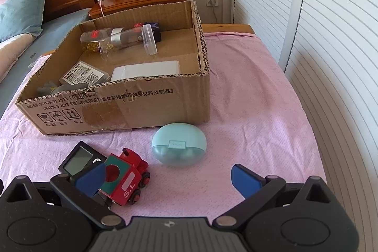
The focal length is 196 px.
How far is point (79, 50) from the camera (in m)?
0.364
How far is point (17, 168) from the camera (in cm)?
23.2
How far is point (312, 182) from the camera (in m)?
0.071
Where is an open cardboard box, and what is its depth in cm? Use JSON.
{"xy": [137, 107], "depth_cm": 20.9}
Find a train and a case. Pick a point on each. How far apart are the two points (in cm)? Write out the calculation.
Train: at (126, 180), depth ~ 16.2 cm
Case: at (179, 148), depth ~ 19.9 cm
Difference in the image plane ~ 5.3 cm
Depth difference = 19.9 - 16.2 = 3.7 cm
Distance = sqrt(difference in the image plane**2 + depth difference**2) = sqrt(5.3**2 + 3.7**2) = 6.5 cm
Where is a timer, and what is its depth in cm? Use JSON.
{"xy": [79, 158], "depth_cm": 22.1}
